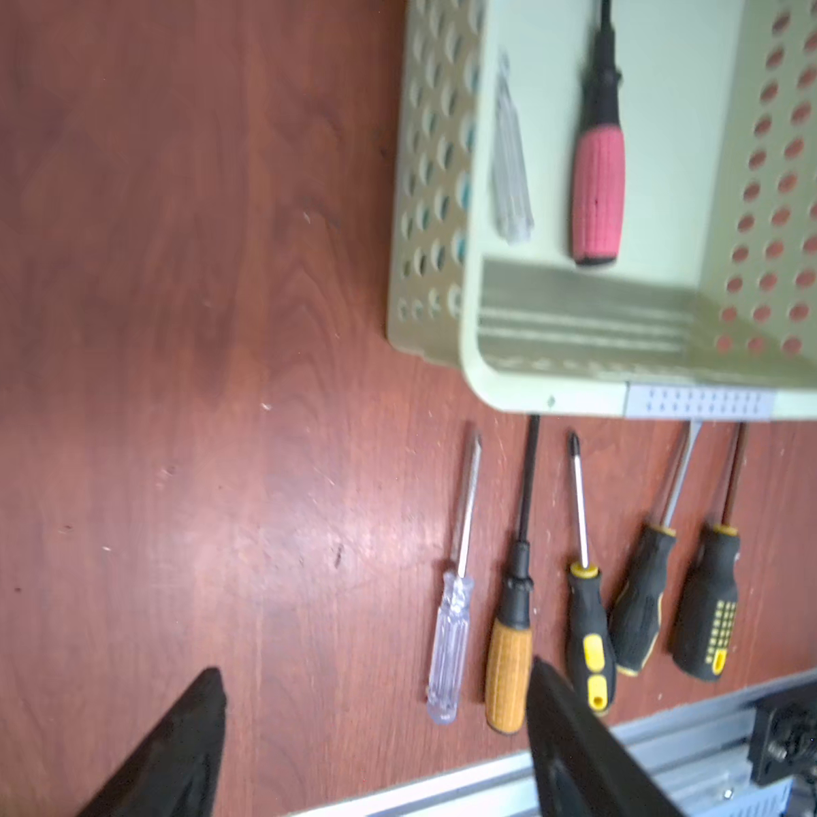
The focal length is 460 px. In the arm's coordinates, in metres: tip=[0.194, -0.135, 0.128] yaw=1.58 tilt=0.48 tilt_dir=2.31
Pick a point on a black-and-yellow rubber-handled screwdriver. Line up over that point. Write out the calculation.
Black-and-yellow rubber-handled screwdriver: pixel (637, 608)
Going straight down, the gripper lands at: (286, 495)
Error right in the image ≈ 0.198 m
Error up in the image ≈ -0.083 m
Image right, in the arm's axes = (cos(yaw), sin(yaw)) = (cos(1.58), sin(1.58)) = (-0.009, 1.000)
Image up, in the arm's axes = (-sin(yaw), cos(yaw)) = (-1.000, -0.009)
Move = error right × image right + error up × image up = 0.198 × (-0.009, 1.000) + (-0.083) × (-1.000, -0.009) = (0.081, 0.199) m
Target = tip + move = (0.194, -0.135) + (0.081, 0.199) = (0.275, 0.064) m
Distance to move = √(0.081² + 0.199²) = 0.215 m
Already lined up (within 0.02 m)? 0.215 ≥ 0.02, so no
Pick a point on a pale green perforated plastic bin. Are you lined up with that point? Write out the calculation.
Pale green perforated plastic bin: pixel (778, 97)
Going straight down, the gripper lands at: (286, 495)
Error right in the image ≈ 0.240 m
Error up in the image ≈ 0.174 m
Image right, in the arm's axes = (cos(yaw), sin(yaw)) = (cos(1.58), sin(1.58)) = (-0.009, 1.000)
Image up, in the arm's axes = (-sin(yaw), cos(yaw)) = (-1.000, -0.009)
Move = error right × image right + error up × image up = 0.240 × (-0.009, 1.000) + 0.174 × (-1.000, -0.009) = (-0.176, 0.238) m
Target = tip + move = (0.194, -0.135) + (-0.176, 0.238) = (0.018, 0.103) m
Distance to move = √((-0.176)² + 0.238²) = 0.296 m
Lined up (within 0.02 m)? 0.296 ≥ 0.02, so no
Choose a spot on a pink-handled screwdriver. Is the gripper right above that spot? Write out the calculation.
Pink-handled screwdriver: pixel (601, 148)
Going straight down, the gripper lands at: (286, 495)
Error right in the image ≈ 0.142 m
Error up in the image ≈ 0.145 m
Image right, in the arm's axes = (cos(yaw), sin(yaw)) = (cos(1.58), sin(1.58)) = (-0.009, 1.000)
Image up, in the arm's axes = (-sin(yaw), cos(yaw)) = (-1.000, -0.009)
Move = error right × image right + error up × image up = 0.142 × (-0.009, 1.000) + 0.145 × (-1.000, -0.009) = (-0.146, 0.141) m
Target = tip + move = (0.194, -0.135) + (-0.146, 0.141) = (0.048, 0.006) m
Distance to move = √((-0.146)² + 0.141²) = 0.203 m
Lined up (within 0.02 m)? 0.203 ≥ 0.02, so no
